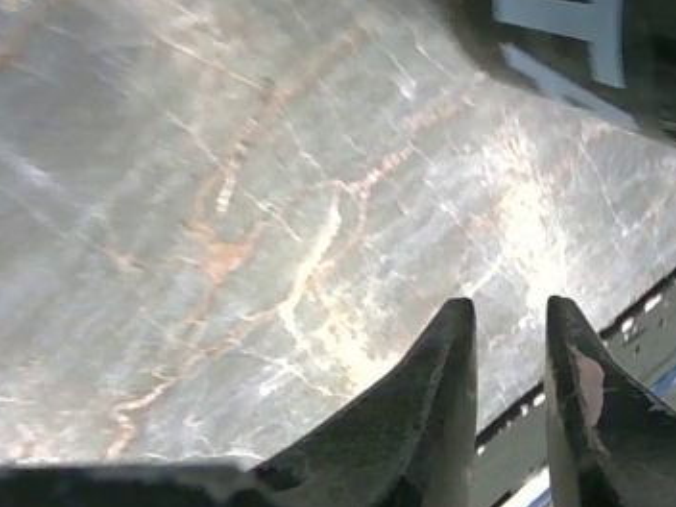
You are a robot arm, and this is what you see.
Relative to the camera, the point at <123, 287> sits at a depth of 21 cm.
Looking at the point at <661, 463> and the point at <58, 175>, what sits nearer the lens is the point at <661, 463>.
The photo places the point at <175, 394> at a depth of 23 cm.
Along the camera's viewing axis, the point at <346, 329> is 25 cm out.
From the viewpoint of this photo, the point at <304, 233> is 23 cm away.
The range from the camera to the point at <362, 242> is 24 cm.
